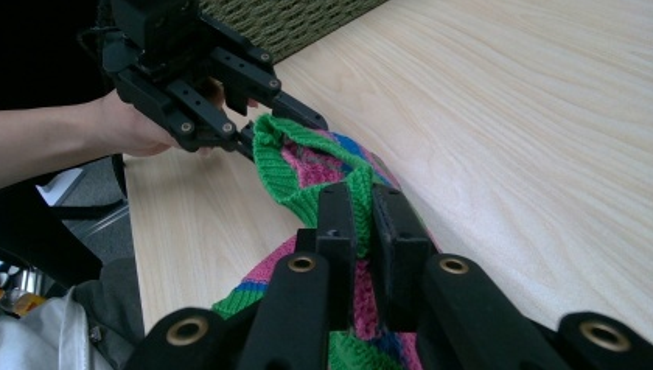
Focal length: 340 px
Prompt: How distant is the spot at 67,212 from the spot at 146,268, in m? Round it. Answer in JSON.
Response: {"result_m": 1.44}

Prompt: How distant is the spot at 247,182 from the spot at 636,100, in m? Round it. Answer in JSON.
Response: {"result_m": 0.30}

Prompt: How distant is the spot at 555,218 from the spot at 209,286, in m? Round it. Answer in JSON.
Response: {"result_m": 0.24}

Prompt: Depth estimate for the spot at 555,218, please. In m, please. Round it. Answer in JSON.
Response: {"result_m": 0.20}

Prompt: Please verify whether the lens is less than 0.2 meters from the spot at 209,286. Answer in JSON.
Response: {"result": false}

